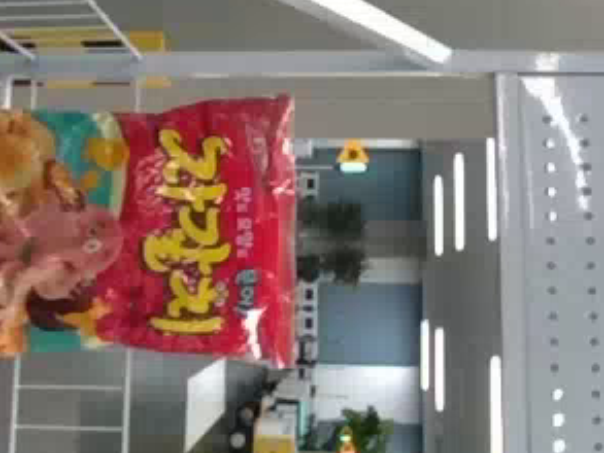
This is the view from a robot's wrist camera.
How far back from the lens is point column 139, row 219? approx. 47.2 centimeters
Point column 215, row 157 is how far from the camera? approx. 49.6 centimeters
How far back from the lens is point column 431, row 1? approx. 156.5 centimeters
Based on this photo, what's the distance between point column 139, row 219 and point column 215, row 157? approx. 6.2 centimeters
How far back from the lens is point column 256, row 153? approx. 50.9 centimeters
Looking at this photo, what's the depth of point column 600, row 435? approx. 52.6 centimeters
From this vantage point, how far off is point column 188, row 303? approx. 49.1 centimeters
From where this photo was taken, how far away is point column 48, row 79? approx. 55.7 centimeters
